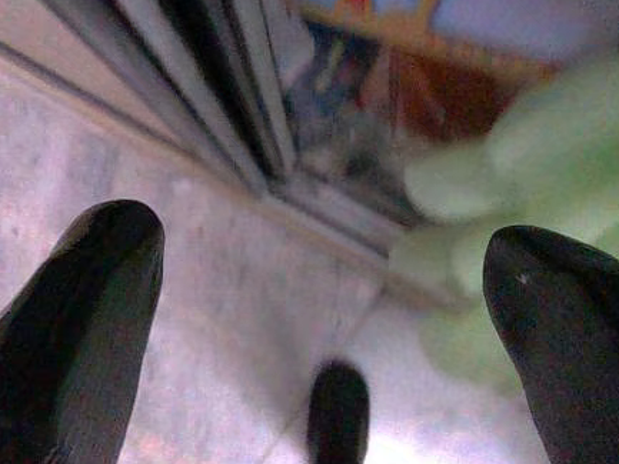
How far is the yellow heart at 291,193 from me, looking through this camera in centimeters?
Not in the image

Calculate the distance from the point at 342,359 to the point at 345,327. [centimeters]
3.6

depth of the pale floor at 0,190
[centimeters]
73.8

